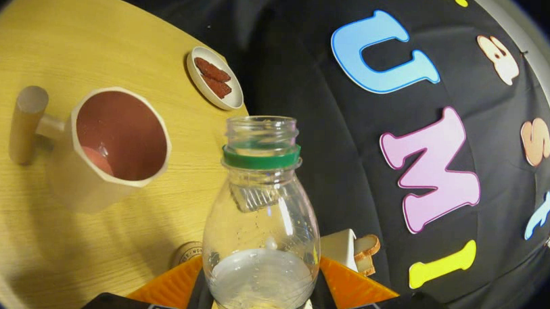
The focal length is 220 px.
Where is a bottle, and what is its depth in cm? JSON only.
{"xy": [261, 231], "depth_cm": 8.9}
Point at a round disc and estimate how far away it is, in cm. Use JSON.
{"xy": [186, 251], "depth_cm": 25.5}
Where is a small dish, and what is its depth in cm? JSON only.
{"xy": [215, 78], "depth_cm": 53.1}
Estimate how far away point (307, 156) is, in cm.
65.5
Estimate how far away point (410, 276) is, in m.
0.557
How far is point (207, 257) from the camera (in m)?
0.097
